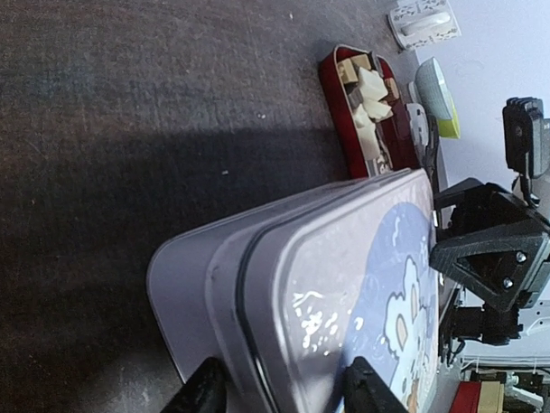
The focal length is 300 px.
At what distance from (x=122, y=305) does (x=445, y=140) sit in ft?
2.424

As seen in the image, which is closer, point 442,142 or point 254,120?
point 254,120

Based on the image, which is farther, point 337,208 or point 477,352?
point 477,352

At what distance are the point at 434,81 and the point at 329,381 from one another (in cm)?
47.1

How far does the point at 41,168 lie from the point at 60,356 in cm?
6.8

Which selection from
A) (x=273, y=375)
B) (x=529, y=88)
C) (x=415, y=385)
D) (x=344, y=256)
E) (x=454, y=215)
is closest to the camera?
(x=273, y=375)

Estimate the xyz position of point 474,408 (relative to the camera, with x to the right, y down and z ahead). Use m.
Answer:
(0.482, 0.484, 0.511)

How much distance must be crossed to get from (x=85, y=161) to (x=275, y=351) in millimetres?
95

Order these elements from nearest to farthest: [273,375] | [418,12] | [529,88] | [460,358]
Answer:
[273,375] < [418,12] < [529,88] < [460,358]

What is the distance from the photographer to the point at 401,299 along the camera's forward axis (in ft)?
0.416

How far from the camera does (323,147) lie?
225mm

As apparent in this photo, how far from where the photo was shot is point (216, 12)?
15.9 centimetres

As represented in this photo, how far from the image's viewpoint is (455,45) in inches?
22.88

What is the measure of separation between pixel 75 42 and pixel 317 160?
0.169 metres

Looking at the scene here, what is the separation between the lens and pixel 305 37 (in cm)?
23.0

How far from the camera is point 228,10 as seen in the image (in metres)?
0.166

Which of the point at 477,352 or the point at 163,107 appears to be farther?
the point at 477,352

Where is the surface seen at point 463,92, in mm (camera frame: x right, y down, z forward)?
(445, -274, 592)

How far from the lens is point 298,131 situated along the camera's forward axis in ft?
0.668

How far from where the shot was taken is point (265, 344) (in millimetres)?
71

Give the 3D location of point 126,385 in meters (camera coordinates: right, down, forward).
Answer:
(-0.060, 0.071, 0.098)

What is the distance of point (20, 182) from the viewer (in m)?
0.081

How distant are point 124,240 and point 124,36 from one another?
0.093 m
